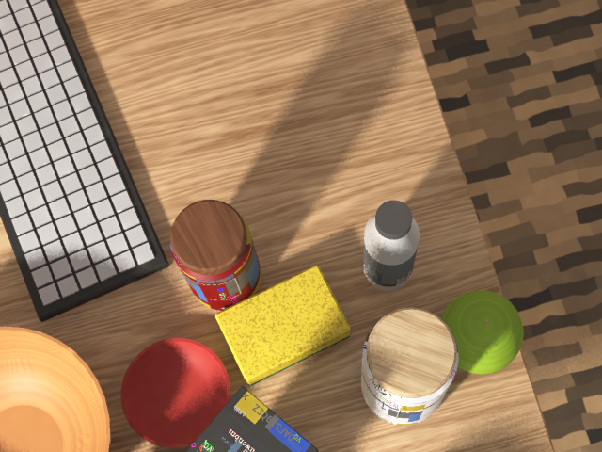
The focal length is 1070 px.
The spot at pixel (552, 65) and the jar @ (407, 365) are 1.168 metres apart.
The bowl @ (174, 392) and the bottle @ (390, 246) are 0.249 metres apart.
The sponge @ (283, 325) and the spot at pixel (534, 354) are 0.854 metres apart.
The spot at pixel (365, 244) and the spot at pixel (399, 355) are 0.125 metres apart.
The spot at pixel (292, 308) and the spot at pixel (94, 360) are 0.192 metres apart.
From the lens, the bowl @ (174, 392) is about 0.973 metres away.
